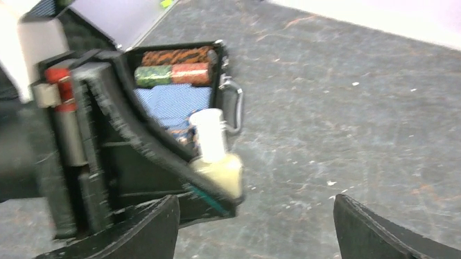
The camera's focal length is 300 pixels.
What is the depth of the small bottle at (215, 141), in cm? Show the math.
Physical size ≈ 4.8 cm
Endpoints: (215, 109), (215, 183)
Size in pixels = 183 - 109 = 74 px
Depth = focal length * physical size / size in pixels = 300 * 4.8 / 74 = 19.5 cm
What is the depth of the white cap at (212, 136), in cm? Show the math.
Physical size ≈ 3.3 cm
Endpoints: (203, 109), (220, 160)
Size in pixels = sqrt((220 - 203)^2 + (160 - 109)^2) = 54 px
Depth = focal length * physical size / size in pixels = 300 * 3.3 / 54 = 18.3 cm
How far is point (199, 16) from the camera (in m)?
0.673
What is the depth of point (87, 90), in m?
0.133
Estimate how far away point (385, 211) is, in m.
0.427
